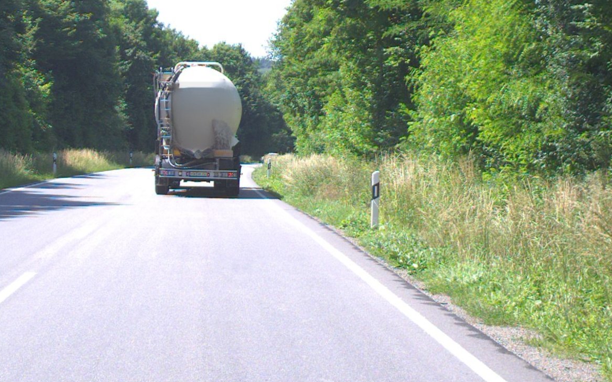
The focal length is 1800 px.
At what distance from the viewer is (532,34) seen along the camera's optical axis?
1367 inches

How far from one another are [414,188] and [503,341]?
21210mm

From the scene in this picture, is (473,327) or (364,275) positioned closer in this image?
(473,327)

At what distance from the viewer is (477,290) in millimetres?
18394

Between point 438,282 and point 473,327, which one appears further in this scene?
point 438,282

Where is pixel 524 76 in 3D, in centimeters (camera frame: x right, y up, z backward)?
(427, 222, -3549)

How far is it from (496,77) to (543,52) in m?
2.61

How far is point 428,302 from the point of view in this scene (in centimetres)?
1740

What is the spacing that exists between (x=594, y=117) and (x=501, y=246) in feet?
33.2

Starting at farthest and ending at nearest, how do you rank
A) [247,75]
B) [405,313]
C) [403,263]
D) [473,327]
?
[247,75] → [403,263] → [405,313] → [473,327]

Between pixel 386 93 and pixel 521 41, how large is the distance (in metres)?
29.7

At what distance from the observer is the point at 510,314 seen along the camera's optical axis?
51.7 ft

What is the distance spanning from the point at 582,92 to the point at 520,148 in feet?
26.0

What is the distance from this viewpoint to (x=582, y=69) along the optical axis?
1253 inches

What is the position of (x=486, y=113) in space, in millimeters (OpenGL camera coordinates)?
(3871, 1659, -38887)

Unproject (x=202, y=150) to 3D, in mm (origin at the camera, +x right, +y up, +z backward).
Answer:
(-2954, 1134, -51403)

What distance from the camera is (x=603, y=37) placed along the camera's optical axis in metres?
29.2

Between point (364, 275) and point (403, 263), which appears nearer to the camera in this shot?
point (364, 275)

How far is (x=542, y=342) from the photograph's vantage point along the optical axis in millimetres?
14239

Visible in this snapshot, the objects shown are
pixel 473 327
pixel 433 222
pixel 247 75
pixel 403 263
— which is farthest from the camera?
pixel 247 75

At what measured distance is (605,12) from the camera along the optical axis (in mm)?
28814

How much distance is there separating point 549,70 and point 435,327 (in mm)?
20333

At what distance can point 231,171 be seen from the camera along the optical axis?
5088 cm
